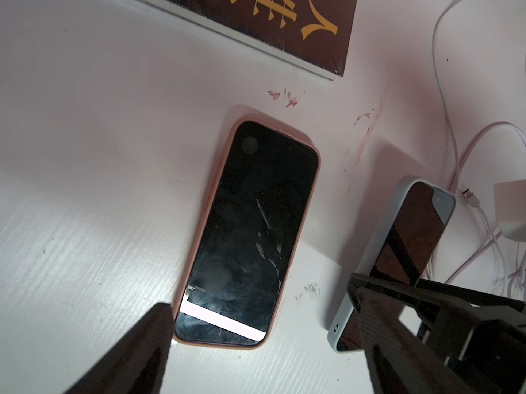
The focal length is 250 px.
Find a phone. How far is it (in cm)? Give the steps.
Pixel: (246, 240)
Endpoints: (214, 345), (279, 130)
Size in the image = sqrt((279 - 214)**2 + (345 - 130)**2) = 225 px
Actual size ~ 15.5 cm
Distance = focal length * actual size / size in the image = 250 * 15.5 / 225 = 17.2 cm
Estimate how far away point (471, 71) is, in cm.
27.7
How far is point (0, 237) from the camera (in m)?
0.132
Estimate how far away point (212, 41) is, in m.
0.167
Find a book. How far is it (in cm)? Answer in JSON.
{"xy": [280, 4], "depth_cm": 16.9}
